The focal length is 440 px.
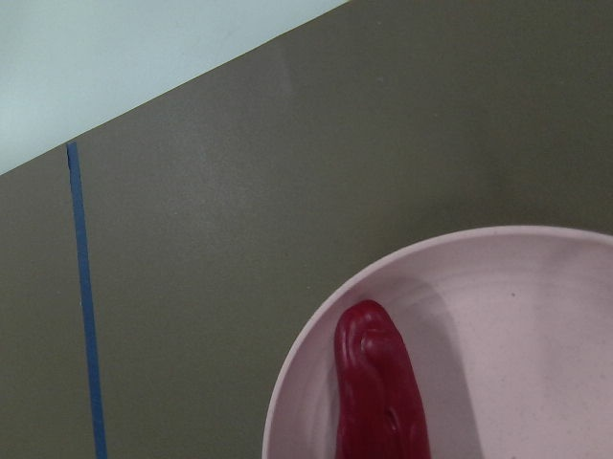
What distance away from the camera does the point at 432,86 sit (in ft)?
0.670

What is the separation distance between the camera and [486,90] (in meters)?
0.194

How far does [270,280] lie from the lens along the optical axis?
235 millimetres

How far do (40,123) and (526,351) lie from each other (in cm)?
51.3

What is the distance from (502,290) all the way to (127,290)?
0.219 m

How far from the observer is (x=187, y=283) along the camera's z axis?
0.261 m

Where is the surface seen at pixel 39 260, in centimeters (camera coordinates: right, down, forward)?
(-19.5, 2.1, 32.5)

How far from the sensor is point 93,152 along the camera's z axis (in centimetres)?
30.8

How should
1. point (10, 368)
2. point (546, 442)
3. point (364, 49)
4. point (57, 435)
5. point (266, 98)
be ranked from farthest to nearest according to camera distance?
point (10, 368) > point (57, 435) > point (266, 98) > point (364, 49) > point (546, 442)

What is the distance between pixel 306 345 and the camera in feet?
0.625

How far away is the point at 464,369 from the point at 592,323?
5.0 cm

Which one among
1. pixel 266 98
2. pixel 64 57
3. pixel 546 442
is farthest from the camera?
pixel 64 57

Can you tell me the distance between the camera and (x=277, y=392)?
191 mm

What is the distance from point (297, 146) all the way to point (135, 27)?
0.986ft

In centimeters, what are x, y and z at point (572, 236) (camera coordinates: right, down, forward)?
(8.9, 0.2, 14.9)

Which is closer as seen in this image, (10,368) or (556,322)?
(556,322)

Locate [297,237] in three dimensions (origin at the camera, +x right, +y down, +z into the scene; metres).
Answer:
(-0.005, 0.003, 0.230)

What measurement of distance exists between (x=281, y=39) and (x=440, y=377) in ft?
0.621

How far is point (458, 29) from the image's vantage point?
201 mm

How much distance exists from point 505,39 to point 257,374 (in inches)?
7.84

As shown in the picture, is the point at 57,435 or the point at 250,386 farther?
the point at 57,435

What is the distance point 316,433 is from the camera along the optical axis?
0.201 m

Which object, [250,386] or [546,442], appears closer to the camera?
[546,442]
